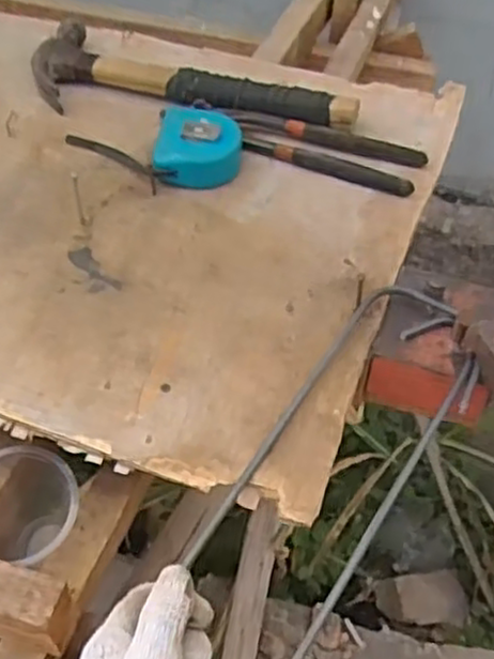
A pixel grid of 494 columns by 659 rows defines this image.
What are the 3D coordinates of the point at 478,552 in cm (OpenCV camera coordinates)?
(57.4, 55.3, 188.7)

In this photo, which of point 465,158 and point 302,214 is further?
point 465,158

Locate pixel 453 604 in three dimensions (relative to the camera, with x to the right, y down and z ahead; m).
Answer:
(0.525, 0.699, 1.924)

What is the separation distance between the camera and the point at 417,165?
0.726 m

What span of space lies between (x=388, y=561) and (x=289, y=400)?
1633mm

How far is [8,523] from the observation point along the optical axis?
0.611 meters

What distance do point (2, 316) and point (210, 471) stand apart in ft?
0.715

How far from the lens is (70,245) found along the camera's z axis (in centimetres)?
66.3

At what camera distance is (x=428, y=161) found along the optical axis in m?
0.730

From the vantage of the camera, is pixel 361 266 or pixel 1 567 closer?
pixel 1 567

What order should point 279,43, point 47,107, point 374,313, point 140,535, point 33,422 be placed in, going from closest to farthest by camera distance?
point 33,422 → point 374,313 → point 47,107 → point 140,535 → point 279,43

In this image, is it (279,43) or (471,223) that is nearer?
(279,43)

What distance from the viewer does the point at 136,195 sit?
706mm

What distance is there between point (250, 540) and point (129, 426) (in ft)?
2.468

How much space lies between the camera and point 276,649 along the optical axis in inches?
55.45

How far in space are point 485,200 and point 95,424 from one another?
4.117ft

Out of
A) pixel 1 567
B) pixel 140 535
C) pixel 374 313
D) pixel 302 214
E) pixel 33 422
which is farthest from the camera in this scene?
pixel 140 535

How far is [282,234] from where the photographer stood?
2.225 feet

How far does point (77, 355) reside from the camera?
1.927 feet

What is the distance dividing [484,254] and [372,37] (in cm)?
67.1

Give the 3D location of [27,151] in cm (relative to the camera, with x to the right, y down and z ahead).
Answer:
(-21.2, -17.1, 74.8)

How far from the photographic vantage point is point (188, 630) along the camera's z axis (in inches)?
17.82

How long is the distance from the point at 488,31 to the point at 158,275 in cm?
100.9
